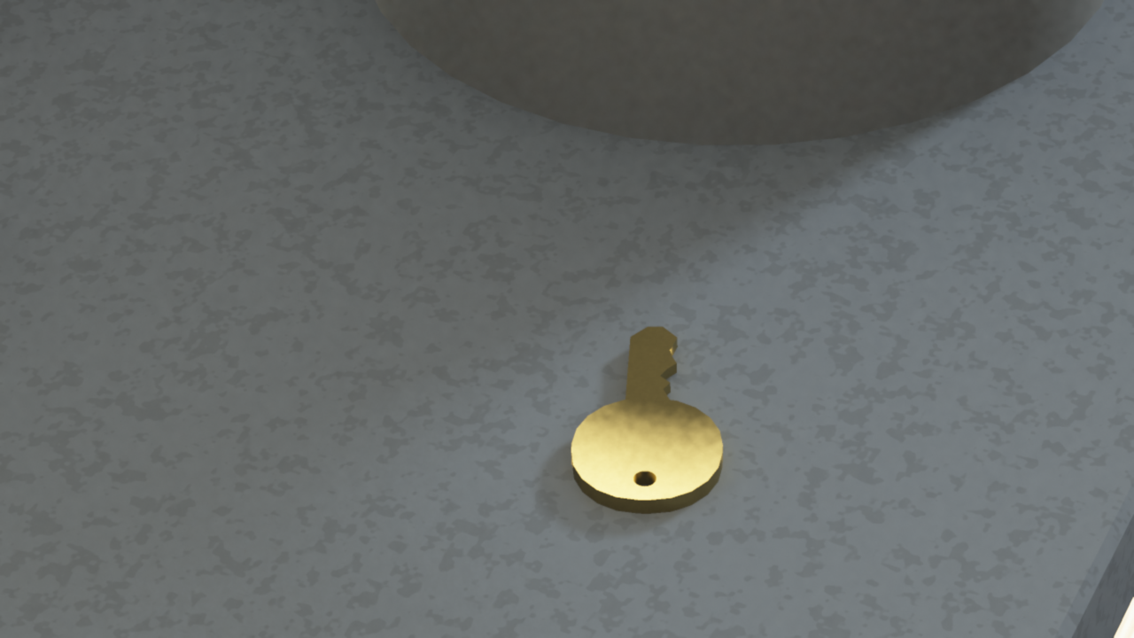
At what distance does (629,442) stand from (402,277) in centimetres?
6.6

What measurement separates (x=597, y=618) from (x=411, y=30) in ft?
0.556

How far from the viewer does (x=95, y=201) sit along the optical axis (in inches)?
23.29

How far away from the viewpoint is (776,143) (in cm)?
59.7

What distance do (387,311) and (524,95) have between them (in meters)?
0.066

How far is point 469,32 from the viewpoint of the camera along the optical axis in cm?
60.6

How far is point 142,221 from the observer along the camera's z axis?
0.586 m

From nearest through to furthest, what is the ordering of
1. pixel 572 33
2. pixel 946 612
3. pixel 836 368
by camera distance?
pixel 946 612 < pixel 836 368 < pixel 572 33

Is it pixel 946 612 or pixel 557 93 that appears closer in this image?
pixel 946 612

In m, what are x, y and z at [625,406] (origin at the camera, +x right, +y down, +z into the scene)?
(0.010, 0.015, 0.534)

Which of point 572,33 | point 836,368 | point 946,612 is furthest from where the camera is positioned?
point 572,33

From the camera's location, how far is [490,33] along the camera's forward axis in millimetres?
602

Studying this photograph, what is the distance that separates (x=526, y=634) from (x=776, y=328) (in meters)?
0.088

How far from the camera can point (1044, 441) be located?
52.8cm

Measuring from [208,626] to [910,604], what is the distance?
0.115 m

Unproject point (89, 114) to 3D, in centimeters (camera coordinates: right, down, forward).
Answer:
(-9.6, -4.1, 61.4)

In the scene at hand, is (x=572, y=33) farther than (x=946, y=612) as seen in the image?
Yes

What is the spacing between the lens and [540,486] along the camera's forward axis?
524 mm

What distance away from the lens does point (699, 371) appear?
54.6cm

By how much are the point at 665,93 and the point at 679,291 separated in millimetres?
48

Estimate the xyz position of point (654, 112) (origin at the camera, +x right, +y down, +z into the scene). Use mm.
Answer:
(17, -40, 595)

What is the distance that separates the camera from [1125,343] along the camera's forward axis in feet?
1.796
